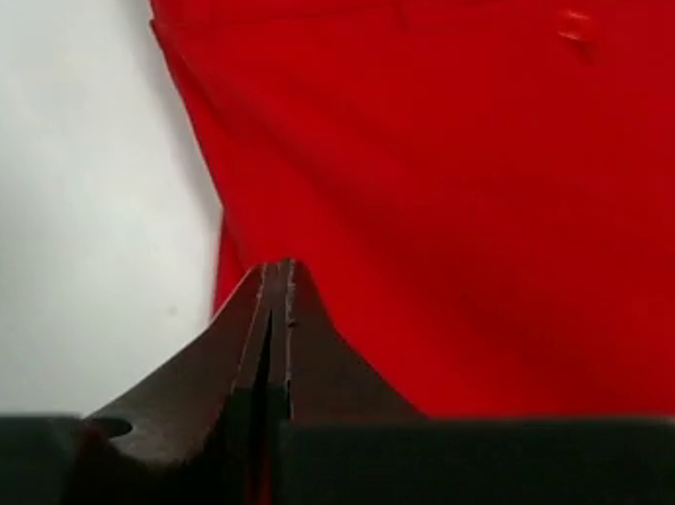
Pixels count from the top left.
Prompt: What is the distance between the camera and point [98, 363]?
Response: Approximately 0.361 metres.

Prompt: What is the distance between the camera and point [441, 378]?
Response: Approximately 0.311 metres.

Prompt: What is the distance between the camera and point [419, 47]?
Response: Approximately 0.348 metres.

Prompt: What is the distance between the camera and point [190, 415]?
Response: Approximately 0.081 metres.

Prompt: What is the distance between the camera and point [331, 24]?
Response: Approximately 0.355 metres.

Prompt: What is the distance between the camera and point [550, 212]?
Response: Approximately 0.321 metres.

